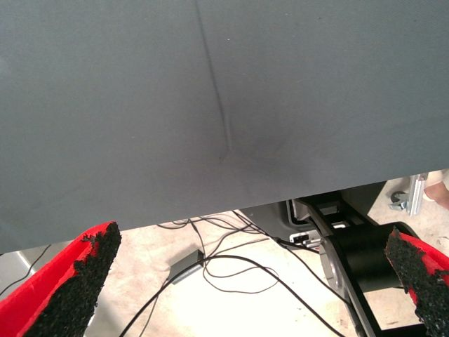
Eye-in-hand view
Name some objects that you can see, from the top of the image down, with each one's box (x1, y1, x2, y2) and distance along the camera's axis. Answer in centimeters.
1. caster wheel: [390, 191, 406, 203]; 126.3 cm
2. black metal frame: [298, 192, 426, 337]; 76.8 cm
3. black power adapter: [168, 249, 204, 284]; 140.2 cm

